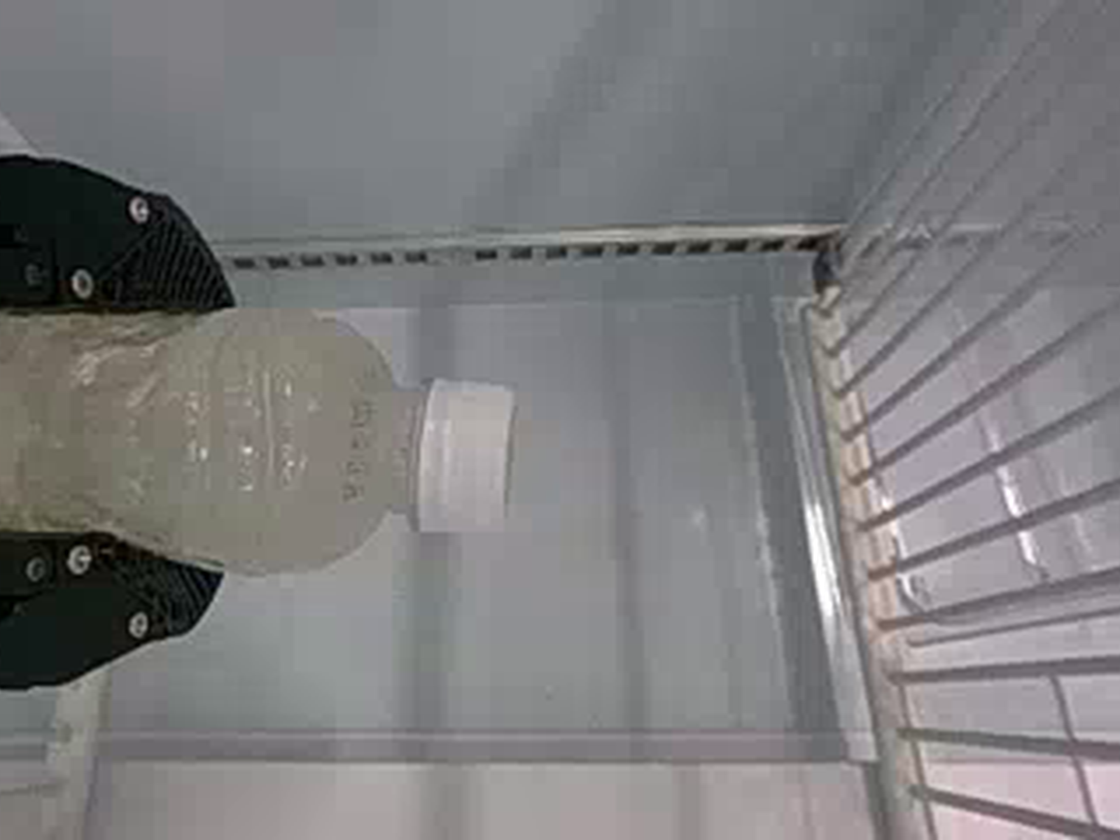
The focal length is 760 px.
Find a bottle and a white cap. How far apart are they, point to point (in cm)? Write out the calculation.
Bottle: pixel (218, 435), depth ~ 13.4 cm
White cap: pixel (463, 456), depth ~ 14.5 cm
Difference across the image ~ 4.3 cm
Depth difference = 14.5 - 13.4 = 1.1 cm
Distance = sqrt(difference across the image**2 + depth difference**2) = sqrt(4.3**2 + 1.1**2) = 4.4 cm
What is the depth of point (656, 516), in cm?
30.2
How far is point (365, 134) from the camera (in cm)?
24.4
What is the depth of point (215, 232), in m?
0.293
